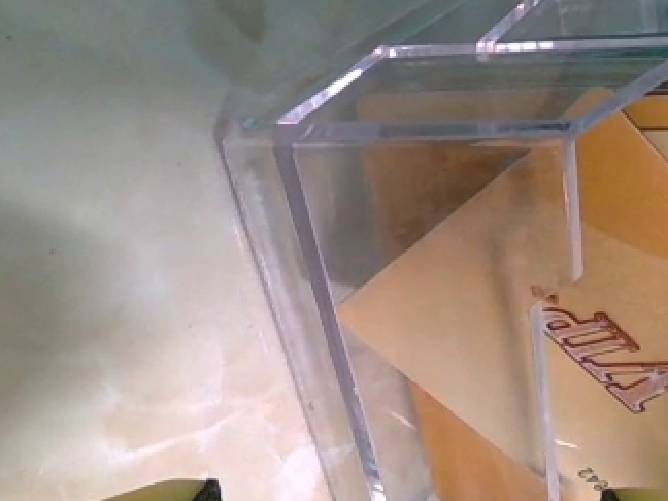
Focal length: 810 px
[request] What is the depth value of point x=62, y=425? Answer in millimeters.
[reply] 110 millimeters from the camera.
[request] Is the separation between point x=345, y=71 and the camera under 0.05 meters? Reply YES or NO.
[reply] NO
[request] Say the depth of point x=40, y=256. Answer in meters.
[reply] Roughly 0.102 meters from the viewpoint.
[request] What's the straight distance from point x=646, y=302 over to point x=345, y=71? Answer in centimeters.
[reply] approx 6.1 centimeters
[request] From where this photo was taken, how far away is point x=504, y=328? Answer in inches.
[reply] That's 5.0 inches.
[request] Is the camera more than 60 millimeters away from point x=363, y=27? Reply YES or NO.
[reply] YES
